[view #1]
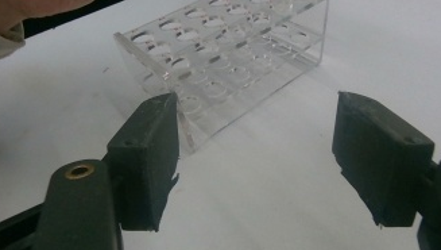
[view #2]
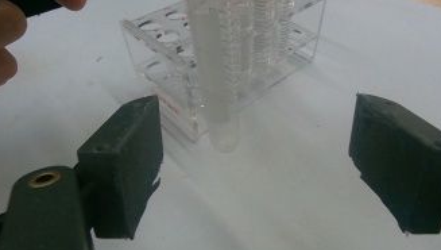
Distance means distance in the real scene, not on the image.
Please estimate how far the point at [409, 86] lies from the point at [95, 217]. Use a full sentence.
The real-world distance between the point at [409, 86] and the point at [95, 217] is approximately 0.284 m.
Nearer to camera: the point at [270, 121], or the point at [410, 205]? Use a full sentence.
Of the point at [270, 121] and the point at [410, 205], nearest the camera position is the point at [410, 205].
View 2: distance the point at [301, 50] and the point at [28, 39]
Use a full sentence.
The segment joining the point at [301, 50] and the point at [28, 39] has a length of 0.318 m.
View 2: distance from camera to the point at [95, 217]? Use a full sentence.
The point at [95, 217] has a depth from the camera of 0.075 m.
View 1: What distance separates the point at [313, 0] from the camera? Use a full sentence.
The distance from the camera to the point at [313, 0] comes out to 0.223 m.
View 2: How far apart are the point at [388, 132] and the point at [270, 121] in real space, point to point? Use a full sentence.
The Euclidean distance from the point at [388, 132] to the point at [270, 121] measures 0.162 m.
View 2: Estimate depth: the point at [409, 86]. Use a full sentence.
The point at [409, 86] appears at a camera distance of 0.261 m.
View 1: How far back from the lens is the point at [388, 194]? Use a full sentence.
Measured from the camera, the point at [388, 194] is 0.074 m away.
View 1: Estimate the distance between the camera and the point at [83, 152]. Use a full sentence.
From the lens, the point at [83, 152] is about 0.247 m away.
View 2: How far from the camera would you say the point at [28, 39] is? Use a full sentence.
In camera coordinates, the point at [28, 39] has a depth of 0.356 m.
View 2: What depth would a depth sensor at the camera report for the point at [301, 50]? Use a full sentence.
Seen from the camera, the point at [301, 50] lies at a depth of 0.301 m.
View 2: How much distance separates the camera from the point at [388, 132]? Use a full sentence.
The distance from the camera to the point at [388, 132] comes out to 0.081 m.
